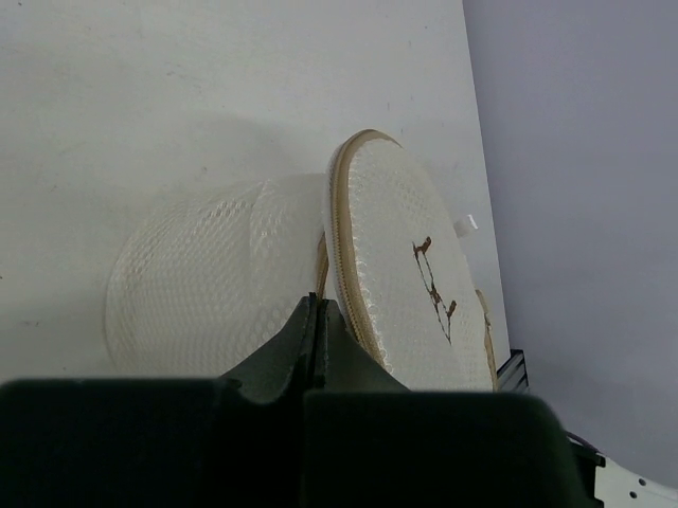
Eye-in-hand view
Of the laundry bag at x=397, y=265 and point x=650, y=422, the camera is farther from point x=650, y=422.
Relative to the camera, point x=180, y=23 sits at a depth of twenty-eight centimetres.
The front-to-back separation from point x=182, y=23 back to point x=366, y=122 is sixteen centimetres.
